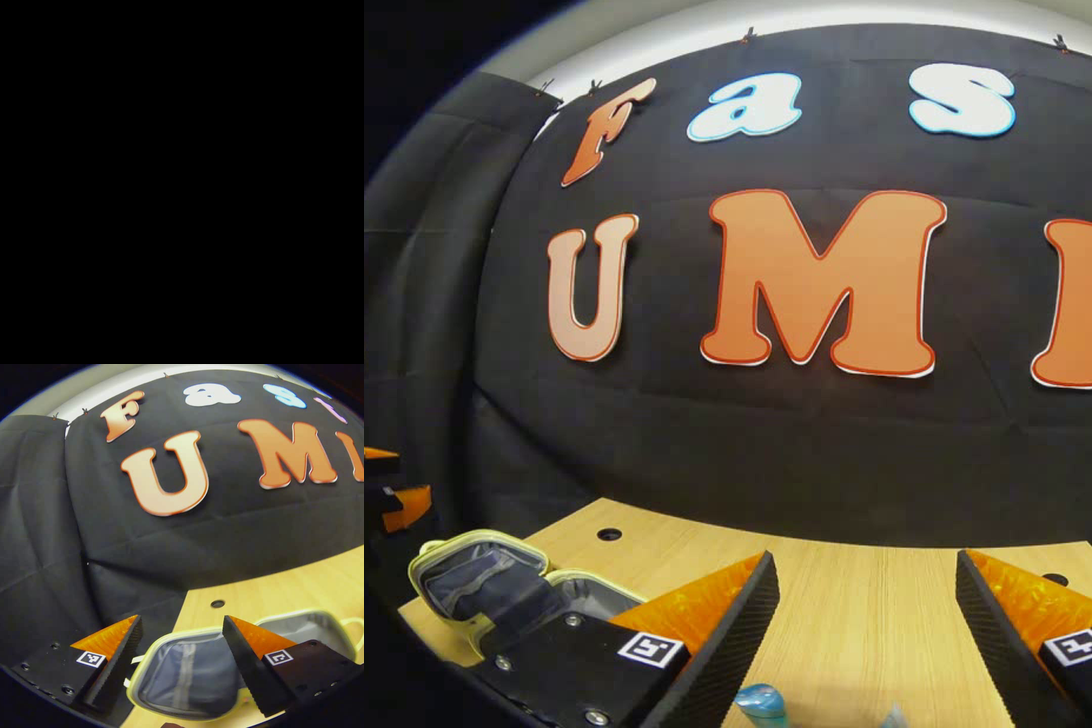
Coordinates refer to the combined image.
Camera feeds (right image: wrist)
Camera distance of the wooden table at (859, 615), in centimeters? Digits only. 41
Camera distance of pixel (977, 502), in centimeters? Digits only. 47
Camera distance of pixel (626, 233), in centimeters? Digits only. 65
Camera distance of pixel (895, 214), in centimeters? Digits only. 46
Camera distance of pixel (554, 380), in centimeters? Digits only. 77
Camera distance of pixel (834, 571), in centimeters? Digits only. 53
